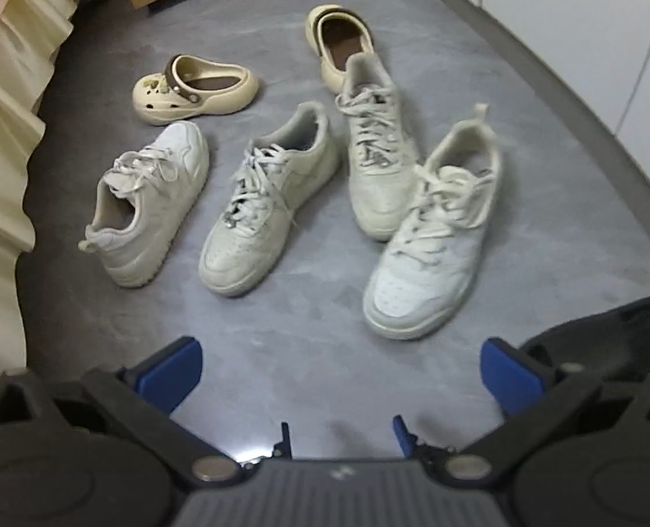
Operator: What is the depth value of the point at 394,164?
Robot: 54.2 cm
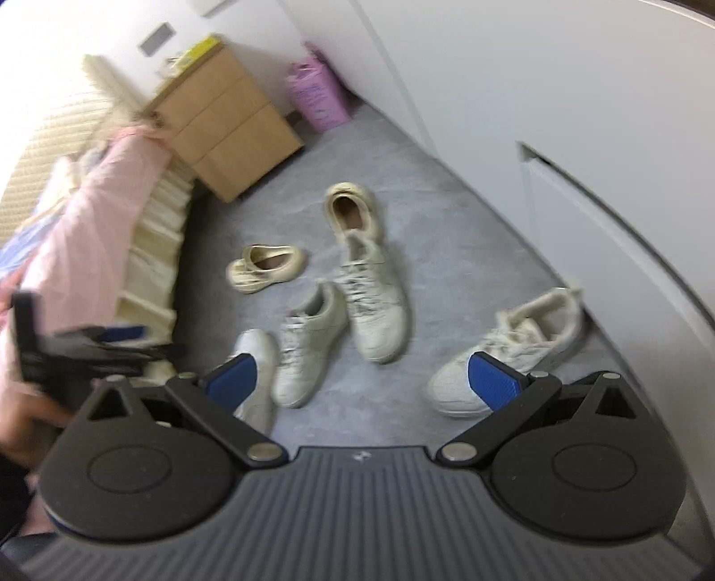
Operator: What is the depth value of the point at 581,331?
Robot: 46.6 cm
